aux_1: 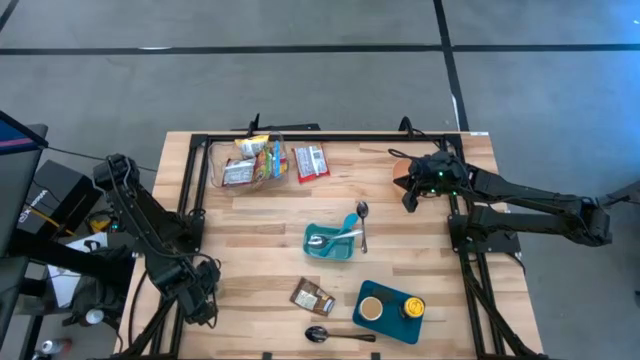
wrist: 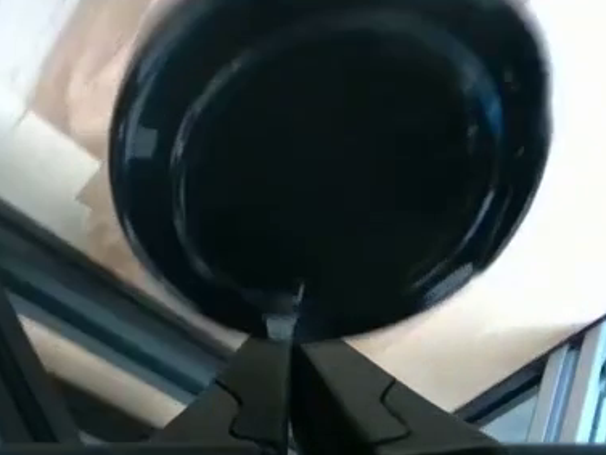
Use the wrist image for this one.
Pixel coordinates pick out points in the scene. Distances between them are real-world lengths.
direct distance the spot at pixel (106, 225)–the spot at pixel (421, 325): 0.13 meters
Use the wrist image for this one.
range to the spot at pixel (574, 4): 0.15 meters
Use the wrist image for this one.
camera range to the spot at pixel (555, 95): 0.17 meters
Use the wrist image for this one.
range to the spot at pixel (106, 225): 0.17 meters
